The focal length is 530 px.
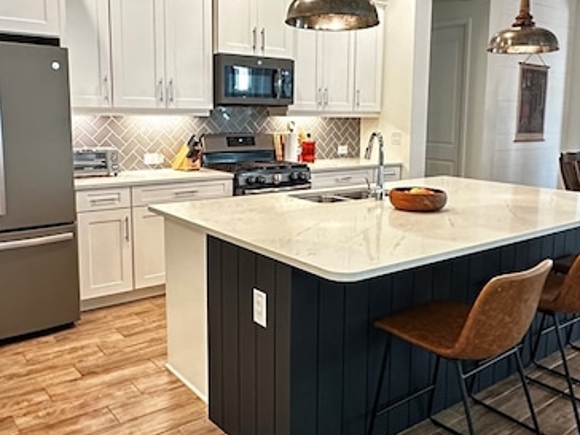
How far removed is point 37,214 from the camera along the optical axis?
330cm

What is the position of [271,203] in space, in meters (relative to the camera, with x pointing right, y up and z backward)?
(-0.09, 0.08, -2.83)

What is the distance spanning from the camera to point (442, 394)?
2.60m

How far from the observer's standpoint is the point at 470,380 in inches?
106

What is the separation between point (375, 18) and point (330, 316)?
1.23 m

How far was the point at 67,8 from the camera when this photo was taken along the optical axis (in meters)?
3.63

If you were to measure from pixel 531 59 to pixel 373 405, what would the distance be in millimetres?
5496

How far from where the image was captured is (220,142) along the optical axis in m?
4.57

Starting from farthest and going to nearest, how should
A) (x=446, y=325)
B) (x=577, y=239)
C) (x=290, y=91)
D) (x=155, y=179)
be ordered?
(x=290, y=91) > (x=155, y=179) > (x=577, y=239) > (x=446, y=325)

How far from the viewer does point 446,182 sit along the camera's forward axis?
3.68 metres

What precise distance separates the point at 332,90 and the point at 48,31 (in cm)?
259

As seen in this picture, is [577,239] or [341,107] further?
[341,107]

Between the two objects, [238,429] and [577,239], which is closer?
[238,429]

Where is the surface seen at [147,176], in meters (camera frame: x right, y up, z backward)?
(-1.05, 0.31, -3.98)

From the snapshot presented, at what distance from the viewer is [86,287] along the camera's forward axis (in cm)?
373

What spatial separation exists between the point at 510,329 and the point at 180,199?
2706 mm

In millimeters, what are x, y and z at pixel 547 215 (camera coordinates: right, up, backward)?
(1254, 9, -2540)

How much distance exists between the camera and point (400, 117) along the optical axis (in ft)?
17.2

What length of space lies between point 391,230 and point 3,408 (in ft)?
6.60

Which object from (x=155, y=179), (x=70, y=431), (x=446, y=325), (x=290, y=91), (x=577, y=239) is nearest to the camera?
(x=446, y=325)

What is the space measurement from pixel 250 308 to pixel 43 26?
2.36m

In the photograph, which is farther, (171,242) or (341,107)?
(341,107)

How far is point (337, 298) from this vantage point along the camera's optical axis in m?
2.06
